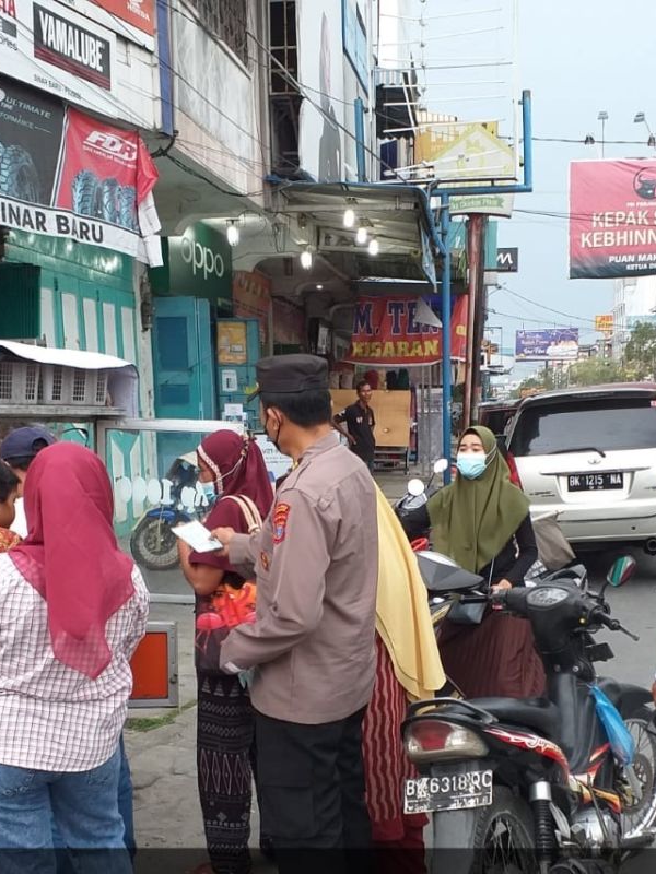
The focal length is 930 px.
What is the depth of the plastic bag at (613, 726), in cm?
336.3
